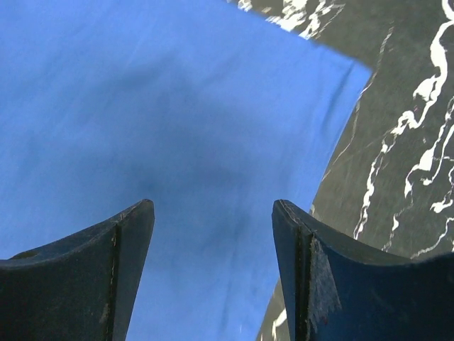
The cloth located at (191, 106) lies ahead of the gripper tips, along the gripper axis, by three inches.
